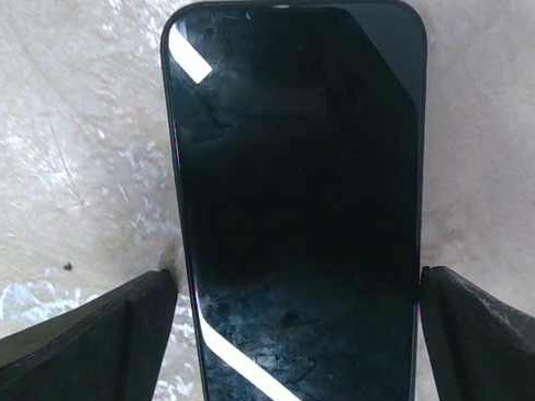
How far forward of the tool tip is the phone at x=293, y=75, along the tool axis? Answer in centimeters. 3.0 centimetres
